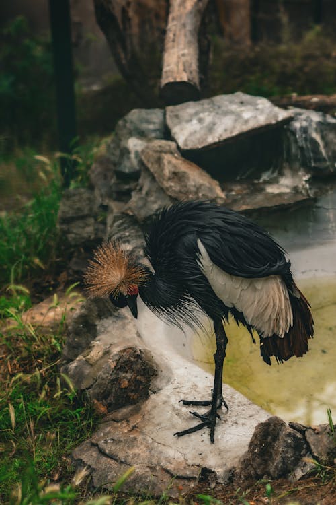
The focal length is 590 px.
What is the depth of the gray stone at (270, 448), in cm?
261.1
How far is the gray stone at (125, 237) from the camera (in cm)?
426.6
